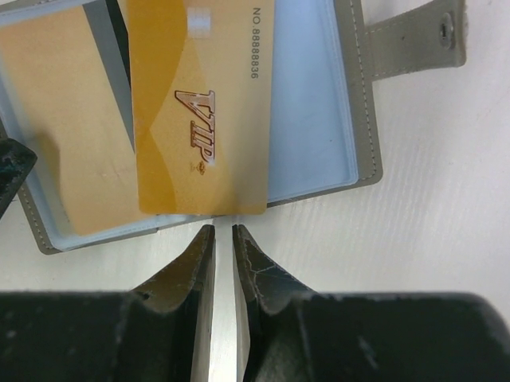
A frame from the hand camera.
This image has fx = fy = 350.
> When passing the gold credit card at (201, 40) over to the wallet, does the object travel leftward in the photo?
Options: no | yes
no
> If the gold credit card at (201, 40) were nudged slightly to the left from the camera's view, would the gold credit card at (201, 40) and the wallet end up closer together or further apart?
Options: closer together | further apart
further apart
